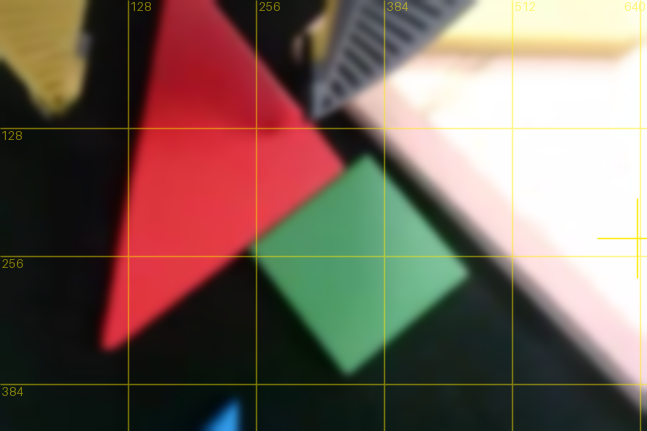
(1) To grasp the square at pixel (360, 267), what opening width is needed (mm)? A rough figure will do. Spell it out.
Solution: thirty-five millimetres
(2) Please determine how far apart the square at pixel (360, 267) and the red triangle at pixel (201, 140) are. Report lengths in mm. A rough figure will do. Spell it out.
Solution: forty-seven millimetres
